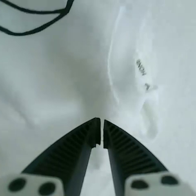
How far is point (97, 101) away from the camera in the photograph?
0.164 m

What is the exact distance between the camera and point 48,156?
0.313ft

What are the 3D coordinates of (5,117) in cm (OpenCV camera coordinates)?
(-7.9, 1.7, 16.5)

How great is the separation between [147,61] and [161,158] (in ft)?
0.301

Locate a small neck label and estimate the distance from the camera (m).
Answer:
(140,69), 0.159 m

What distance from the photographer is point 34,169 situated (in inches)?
3.42

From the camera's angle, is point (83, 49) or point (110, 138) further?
point (83, 49)

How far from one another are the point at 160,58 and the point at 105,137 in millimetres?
86

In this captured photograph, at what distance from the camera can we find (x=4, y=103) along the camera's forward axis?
16.4 cm

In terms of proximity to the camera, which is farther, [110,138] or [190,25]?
[190,25]

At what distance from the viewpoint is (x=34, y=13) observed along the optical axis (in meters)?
0.154

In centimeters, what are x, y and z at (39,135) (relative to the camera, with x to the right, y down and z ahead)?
(-5.1, 3.4, 16.8)

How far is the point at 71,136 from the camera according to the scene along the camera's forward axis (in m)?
0.113

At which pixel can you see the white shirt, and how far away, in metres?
(57,81), 0.162 metres

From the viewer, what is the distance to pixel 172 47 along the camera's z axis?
0.516 ft

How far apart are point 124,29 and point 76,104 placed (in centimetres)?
7.6

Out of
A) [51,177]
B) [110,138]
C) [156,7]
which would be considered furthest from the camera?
[156,7]

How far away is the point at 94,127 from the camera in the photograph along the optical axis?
124 mm

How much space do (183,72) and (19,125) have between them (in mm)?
152
